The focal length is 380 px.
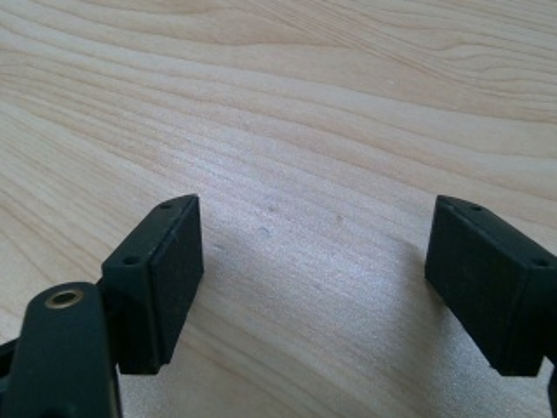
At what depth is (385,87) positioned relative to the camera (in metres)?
0.139

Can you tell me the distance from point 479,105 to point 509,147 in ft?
0.064

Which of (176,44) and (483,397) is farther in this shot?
(176,44)

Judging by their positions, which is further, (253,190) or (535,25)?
(535,25)

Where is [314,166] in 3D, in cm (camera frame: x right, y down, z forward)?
(1.2, -1.4, 12.3)

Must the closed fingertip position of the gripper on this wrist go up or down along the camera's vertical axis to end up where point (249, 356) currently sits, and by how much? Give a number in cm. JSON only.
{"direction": "down", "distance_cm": 3.1}

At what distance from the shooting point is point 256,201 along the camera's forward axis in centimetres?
11.7

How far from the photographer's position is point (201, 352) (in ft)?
0.314

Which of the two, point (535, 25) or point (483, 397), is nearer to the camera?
point (483, 397)

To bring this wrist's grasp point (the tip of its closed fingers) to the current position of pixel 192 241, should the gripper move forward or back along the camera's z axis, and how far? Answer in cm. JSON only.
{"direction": "back", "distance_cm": 2.6}

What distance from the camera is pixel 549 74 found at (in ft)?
0.464

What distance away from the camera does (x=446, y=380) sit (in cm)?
9.1

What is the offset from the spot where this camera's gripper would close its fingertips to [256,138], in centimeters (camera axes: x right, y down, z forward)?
(-1.8, -3.0, 1.6)

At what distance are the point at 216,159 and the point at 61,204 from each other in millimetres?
50

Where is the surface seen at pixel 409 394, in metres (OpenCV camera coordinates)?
(0.032, 0.045, 0.090)

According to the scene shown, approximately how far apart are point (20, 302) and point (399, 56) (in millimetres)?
151

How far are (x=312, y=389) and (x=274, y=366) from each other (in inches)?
0.42

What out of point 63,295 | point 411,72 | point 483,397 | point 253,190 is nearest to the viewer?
point 63,295

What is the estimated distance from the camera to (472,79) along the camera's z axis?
14.1 cm

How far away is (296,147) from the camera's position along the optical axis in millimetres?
127

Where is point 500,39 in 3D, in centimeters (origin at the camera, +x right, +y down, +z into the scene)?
(9.0, -6.9, 15.1)

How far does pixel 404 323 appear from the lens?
98 mm

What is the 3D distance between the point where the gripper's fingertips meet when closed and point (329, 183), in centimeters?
1.7

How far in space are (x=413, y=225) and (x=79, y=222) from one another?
3.94 inches

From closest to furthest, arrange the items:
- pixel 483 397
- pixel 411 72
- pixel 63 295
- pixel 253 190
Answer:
1. pixel 63 295
2. pixel 483 397
3. pixel 253 190
4. pixel 411 72

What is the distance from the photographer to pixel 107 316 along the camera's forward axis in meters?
0.062

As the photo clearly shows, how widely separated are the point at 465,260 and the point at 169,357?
6.2cm
